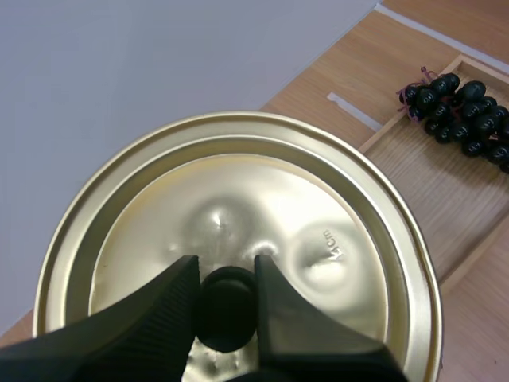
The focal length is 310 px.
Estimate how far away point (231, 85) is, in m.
0.412
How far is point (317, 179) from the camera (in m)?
0.146
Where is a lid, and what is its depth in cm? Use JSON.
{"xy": [227, 189], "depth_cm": 14.8}
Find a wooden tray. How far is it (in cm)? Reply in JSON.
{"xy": [455, 192], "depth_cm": 33.0}
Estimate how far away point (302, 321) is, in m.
0.068
